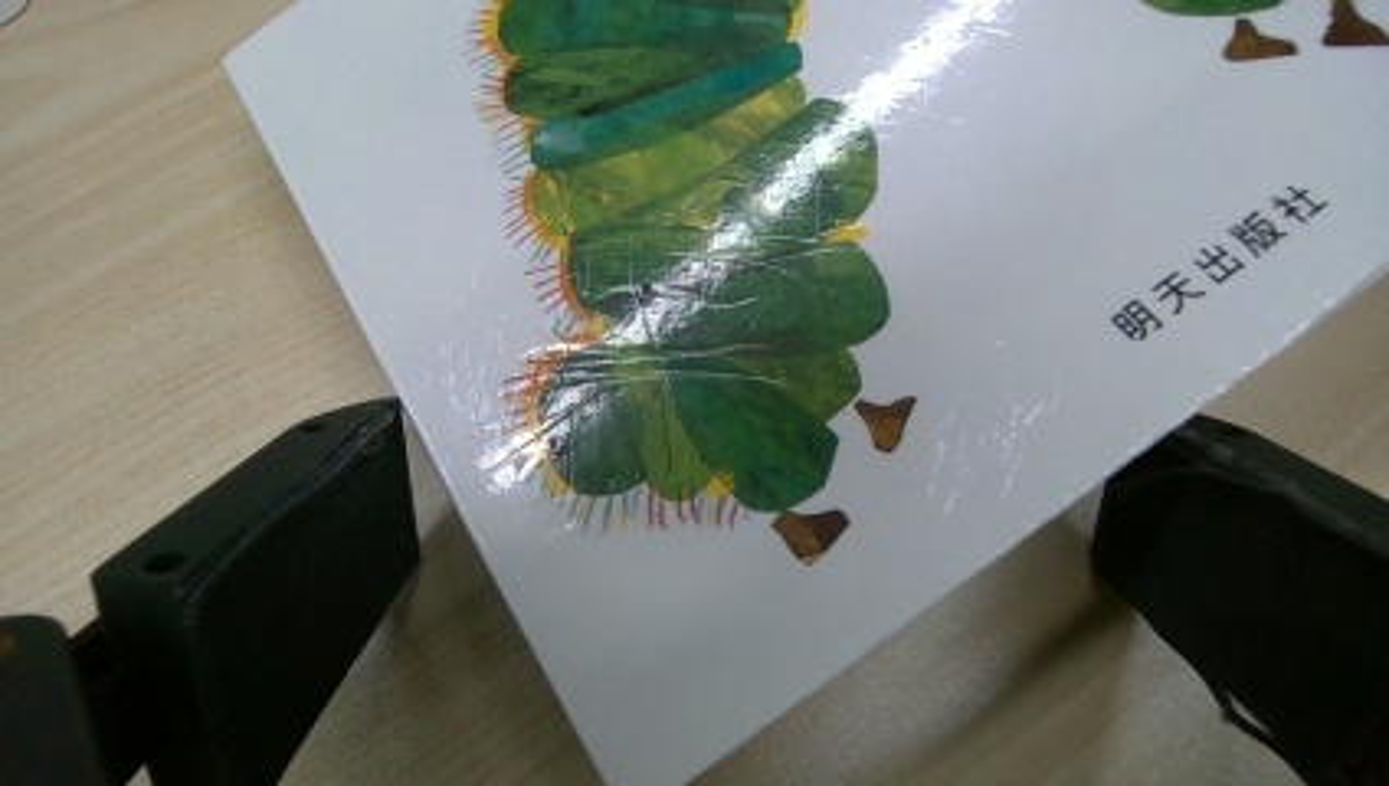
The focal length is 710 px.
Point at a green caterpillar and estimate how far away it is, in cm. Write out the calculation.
Location: (696, 191)
Edges: (541, 265), (855, 239)
Apparent size = sqrt((855 - 541)**2 + (265 - 239)**2) = 315 px
Physical size ~ 3.9 cm
Distance from the camera = focal length * physical size / apparent size = 710 * 3.9 / 315 = 8.8 cm
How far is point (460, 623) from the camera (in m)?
0.095
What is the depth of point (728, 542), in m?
0.078
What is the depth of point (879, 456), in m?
0.077
